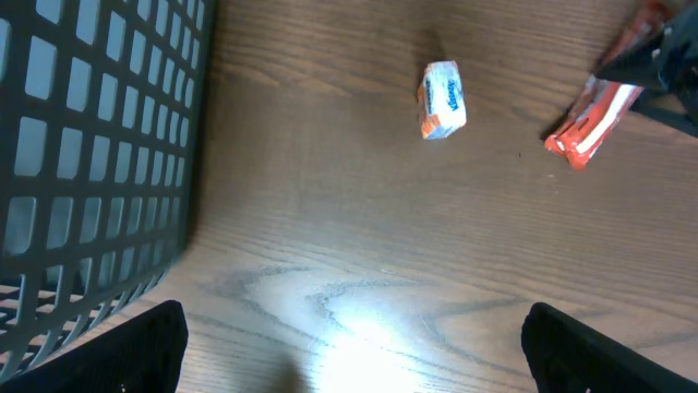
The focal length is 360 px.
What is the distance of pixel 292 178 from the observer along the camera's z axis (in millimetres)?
370

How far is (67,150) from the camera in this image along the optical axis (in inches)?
7.05

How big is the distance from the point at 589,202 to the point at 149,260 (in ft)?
1.36

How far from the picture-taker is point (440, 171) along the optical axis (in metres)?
0.36

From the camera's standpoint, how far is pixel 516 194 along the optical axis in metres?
0.36

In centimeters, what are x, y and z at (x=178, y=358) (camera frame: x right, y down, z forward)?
(-4.9, 4.5, 9.9)

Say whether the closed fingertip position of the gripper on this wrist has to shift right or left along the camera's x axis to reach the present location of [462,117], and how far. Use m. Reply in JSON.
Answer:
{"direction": "right", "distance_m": 0.093}

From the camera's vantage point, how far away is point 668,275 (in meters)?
0.35

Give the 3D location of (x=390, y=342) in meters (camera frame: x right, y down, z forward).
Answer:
(0.040, 0.149, 0.363)

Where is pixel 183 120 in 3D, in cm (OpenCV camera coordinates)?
(-15.1, -6.9, 31.8)

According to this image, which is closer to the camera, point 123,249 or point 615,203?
point 123,249

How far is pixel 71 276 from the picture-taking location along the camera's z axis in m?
0.20

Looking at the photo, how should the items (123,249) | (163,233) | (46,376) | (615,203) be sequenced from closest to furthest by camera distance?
(46,376) < (123,249) < (163,233) < (615,203)

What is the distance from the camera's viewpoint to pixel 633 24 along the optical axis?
1.178 ft

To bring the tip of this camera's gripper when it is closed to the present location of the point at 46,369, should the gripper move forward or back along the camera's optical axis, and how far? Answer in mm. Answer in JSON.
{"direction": "back", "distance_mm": 33}

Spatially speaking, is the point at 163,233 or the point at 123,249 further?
the point at 163,233

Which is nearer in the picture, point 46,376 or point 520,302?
point 46,376

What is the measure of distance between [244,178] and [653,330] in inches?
17.46

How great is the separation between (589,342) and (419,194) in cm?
29.7

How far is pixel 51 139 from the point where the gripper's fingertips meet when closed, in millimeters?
173

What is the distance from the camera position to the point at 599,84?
1.162 ft

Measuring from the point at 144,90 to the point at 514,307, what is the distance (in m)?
0.38

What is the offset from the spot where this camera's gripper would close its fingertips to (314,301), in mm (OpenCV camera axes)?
(-37, 74, 271)

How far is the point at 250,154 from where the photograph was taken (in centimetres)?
37.2

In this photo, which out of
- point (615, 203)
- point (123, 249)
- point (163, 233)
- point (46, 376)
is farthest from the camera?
point (615, 203)

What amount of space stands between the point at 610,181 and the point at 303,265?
0.33 m
